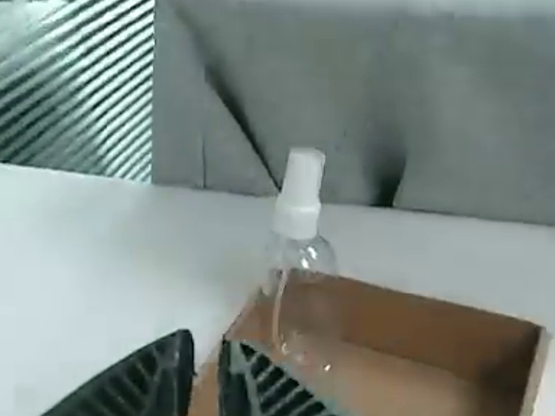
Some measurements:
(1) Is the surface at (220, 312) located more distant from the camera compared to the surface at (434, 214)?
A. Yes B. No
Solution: B. No
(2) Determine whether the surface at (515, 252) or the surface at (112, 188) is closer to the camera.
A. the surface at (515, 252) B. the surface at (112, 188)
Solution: A. the surface at (515, 252)
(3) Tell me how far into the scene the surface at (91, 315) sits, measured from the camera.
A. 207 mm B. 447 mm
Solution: B. 447 mm
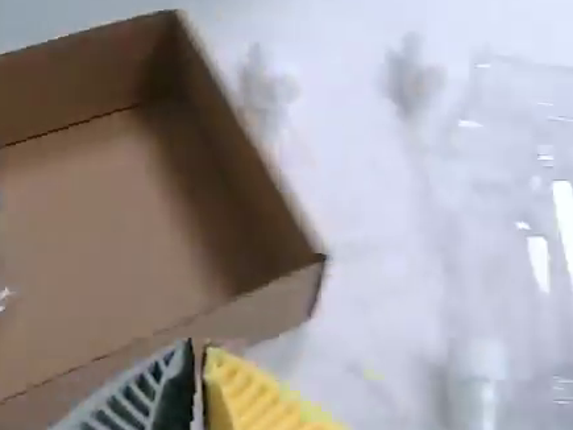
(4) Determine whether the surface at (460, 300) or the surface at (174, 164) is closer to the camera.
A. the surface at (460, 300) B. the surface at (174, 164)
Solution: A. the surface at (460, 300)
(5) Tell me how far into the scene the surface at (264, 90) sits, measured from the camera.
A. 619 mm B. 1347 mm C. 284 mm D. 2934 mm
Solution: C. 284 mm
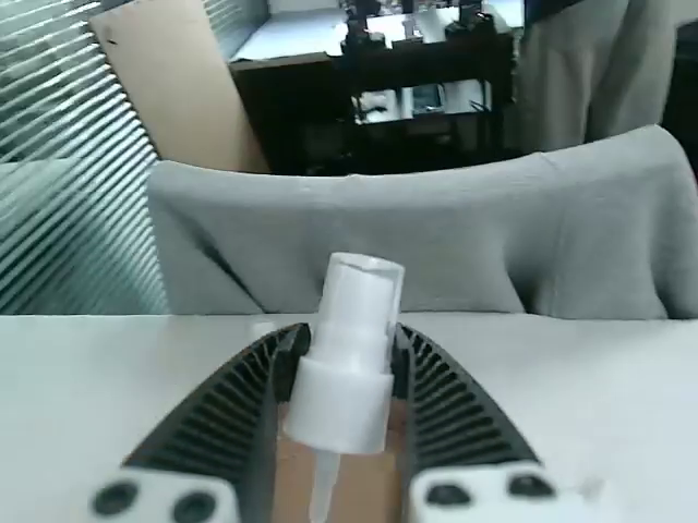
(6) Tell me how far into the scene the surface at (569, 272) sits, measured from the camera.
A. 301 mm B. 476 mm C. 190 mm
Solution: B. 476 mm
